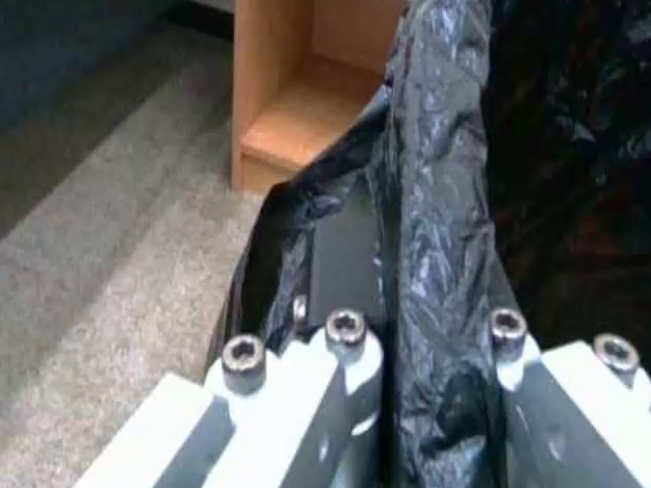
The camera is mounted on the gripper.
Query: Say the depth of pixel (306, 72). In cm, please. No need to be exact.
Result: 91
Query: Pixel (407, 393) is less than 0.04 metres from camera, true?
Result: No.
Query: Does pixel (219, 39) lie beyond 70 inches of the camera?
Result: No.
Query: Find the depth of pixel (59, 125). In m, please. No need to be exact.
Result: 0.84
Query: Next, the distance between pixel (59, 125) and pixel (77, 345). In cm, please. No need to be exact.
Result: 38
